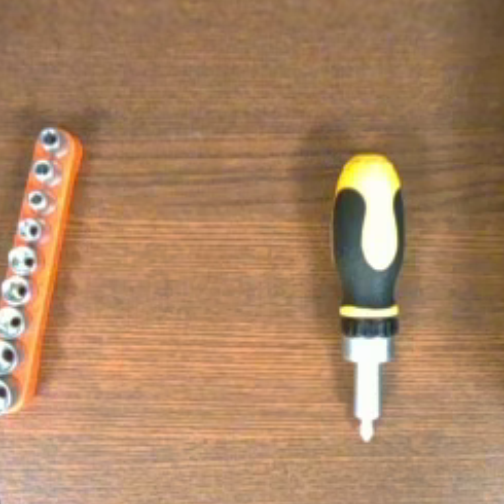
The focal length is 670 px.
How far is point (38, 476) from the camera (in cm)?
28.5
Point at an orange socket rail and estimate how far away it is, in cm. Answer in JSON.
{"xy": [3, 391], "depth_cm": 27.0}
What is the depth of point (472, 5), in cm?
30.5
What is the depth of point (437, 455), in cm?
29.6
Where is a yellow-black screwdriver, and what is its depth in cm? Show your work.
Position in the image: (365, 221)
Endpoints: (368, 155), (368, 441)
Size in pixels = 441 − 155 = 286 px
Physical size ≈ 12.1 cm
Depth = focal length × physical size / size in pixels = 670 × 12.1 / 286 = 28.3 cm
